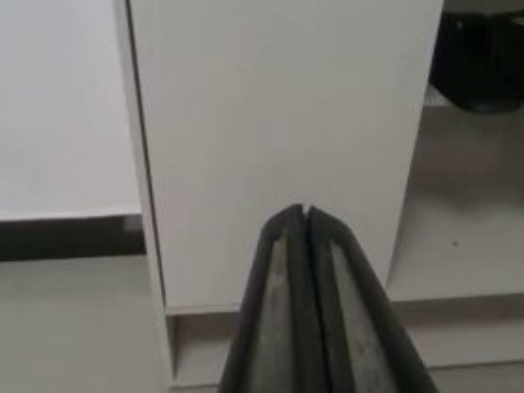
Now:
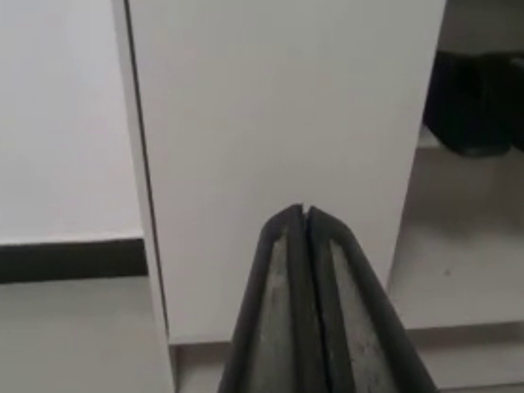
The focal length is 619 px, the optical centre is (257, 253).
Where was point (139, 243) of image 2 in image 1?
[138, 221]
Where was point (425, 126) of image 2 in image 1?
[431, 92]
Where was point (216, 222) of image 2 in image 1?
[216, 181]
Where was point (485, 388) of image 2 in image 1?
[493, 365]
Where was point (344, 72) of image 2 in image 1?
[349, 15]
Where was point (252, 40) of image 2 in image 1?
out of view
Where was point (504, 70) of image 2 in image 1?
[513, 30]
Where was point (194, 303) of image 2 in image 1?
[192, 270]
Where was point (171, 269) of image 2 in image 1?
[169, 232]
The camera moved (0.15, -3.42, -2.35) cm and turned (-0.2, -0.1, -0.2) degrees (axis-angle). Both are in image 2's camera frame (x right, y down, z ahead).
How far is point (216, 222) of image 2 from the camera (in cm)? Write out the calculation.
Match in image 1: (216, 181)
Lens distortion: small
Corrected for the turn = (216, 181) rotated by (0.2, 0.1, 0.2) degrees = (217, 179)
Shift in y = 179 − 222 = -43 px
Pixels from centre = 179 − 253 = -74 px
Depth = (focal length × move down − pixels from centre × move ahead) ÷ shift = (619 × (-3.42) − (-74) × (-2.35)) ÷ (-43) = (-2116.98 − 173.9) ÷ (-43) = -2290.88 ÷ (-43) = 53.3 cm
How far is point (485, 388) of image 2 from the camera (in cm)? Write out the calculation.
Match in image 1: (493, 365)
Lens distortion: small
Corrected for the turn = (493, 365) rotated by (0.2, 0.1, 0.2) degrees = (494, 364)
Shift in y = 364 − 388 = -24 px
Pixels from centre = 364 − 253 = 111 px
Depth = (focal length × move down − pixels from centre × move ahead) ÷ shift = (619 × (-3.42) − 111 × (-2.35)) ÷ (-24) = (-2116.98 − (-260.85)) ÷ (-24) = -1856.13 ÷ (-24) = 77.3 cm
